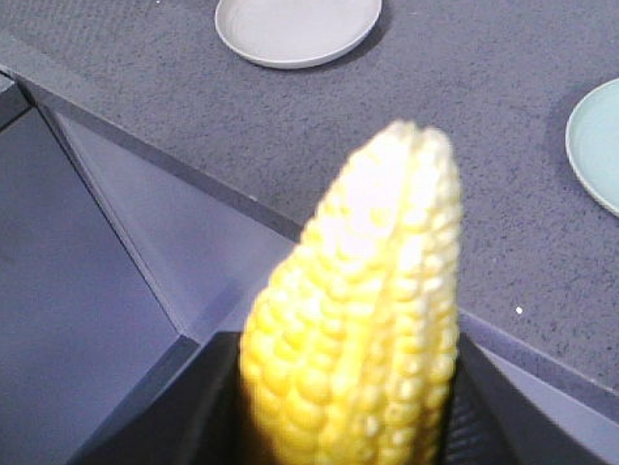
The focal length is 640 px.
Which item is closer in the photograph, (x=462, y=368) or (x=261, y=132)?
(x=462, y=368)

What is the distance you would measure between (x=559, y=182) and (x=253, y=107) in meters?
0.325

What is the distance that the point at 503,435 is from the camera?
8.3 centimetres

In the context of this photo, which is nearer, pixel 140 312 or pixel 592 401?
pixel 592 401

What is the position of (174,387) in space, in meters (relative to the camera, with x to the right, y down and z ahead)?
(-0.020, 0.023, 0.098)

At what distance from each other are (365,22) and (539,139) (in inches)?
9.79

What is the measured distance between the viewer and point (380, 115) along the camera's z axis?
0.674m

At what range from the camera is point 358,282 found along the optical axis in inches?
3.83

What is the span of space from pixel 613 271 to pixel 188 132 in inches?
17.30

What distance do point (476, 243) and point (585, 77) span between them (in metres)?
0.245

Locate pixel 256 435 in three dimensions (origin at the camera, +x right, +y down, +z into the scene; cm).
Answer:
(-0.8, 3.2, 10.5)

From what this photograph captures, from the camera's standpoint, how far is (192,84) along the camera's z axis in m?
0.740

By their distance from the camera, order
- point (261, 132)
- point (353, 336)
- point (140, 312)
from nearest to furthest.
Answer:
point (353, 336)
point (261, 132)
point (140, 312)

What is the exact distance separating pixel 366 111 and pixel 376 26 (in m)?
0.138

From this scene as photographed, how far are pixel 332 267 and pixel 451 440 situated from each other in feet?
0.112

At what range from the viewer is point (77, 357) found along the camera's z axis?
3.973ft

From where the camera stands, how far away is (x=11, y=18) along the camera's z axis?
867mm

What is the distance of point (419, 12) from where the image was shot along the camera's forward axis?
2.505 feet

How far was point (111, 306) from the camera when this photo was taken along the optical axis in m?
1.227

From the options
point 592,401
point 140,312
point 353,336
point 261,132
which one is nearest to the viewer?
point 353,336

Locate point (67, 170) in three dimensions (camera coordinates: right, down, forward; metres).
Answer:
(-0.336, -0.087, 0.929)

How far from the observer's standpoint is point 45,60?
80.6 cm

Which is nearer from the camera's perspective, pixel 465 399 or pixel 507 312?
pixel 465 399
